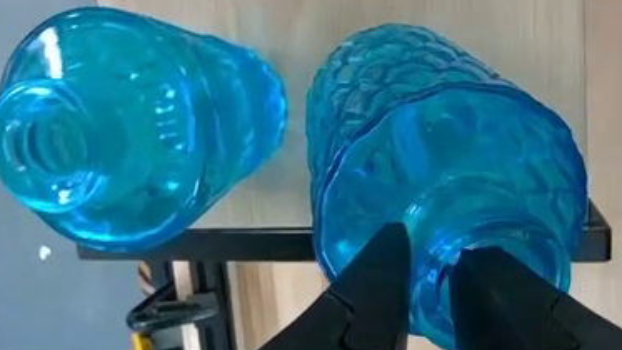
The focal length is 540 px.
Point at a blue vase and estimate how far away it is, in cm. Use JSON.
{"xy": [139, 115], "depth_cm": 14.2}
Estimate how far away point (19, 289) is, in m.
1.51
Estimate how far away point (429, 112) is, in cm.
10.8
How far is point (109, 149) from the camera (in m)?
0.14
